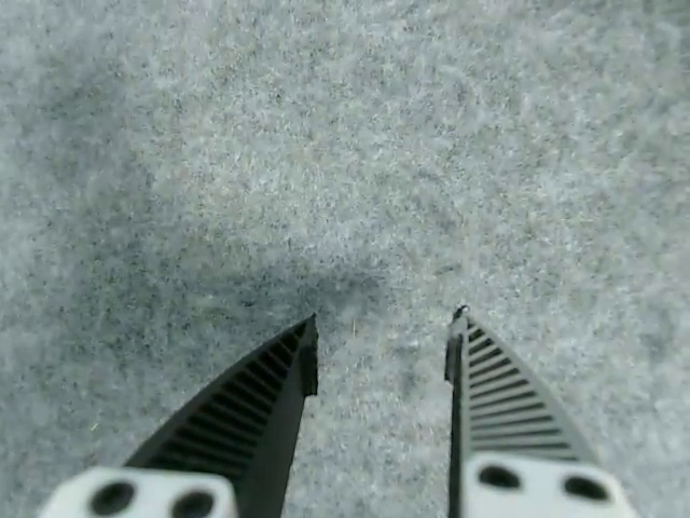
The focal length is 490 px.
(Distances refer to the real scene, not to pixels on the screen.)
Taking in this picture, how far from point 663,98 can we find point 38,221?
216mm

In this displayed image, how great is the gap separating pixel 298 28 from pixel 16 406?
17.3 cm

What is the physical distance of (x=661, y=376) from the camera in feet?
0.47

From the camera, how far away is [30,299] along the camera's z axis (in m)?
0.18

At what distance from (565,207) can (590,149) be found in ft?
0.06

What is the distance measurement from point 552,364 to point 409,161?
0.252ft

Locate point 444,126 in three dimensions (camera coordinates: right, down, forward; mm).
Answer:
(32, -43, 156)

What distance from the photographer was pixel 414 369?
15.6 cm

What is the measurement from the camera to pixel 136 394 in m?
0.17

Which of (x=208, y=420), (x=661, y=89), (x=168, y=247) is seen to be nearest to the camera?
(x=208, y=420)

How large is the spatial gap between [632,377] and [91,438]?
182 millimetres

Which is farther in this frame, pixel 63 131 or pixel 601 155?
pixel 63 131

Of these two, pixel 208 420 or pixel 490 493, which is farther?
pixel 208 420

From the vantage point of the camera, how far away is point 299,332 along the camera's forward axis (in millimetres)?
129

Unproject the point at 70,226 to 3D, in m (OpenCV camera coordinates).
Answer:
(-0.101, -0.012, 0.181)

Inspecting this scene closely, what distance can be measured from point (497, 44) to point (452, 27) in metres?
0.01

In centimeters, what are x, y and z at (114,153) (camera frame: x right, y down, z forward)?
(-8.4, -3.9, 17.8)

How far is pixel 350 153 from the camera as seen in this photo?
6.36 inches

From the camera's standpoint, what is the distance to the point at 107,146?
17.9 centimetres

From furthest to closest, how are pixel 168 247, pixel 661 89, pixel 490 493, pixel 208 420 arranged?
1. pixel 168 247
2. pixel 661 89
3. pixel 208 420
4. pixel 490 493

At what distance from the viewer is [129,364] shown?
17.5 cm

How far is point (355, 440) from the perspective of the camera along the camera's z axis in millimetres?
159

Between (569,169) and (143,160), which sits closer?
(569,169)
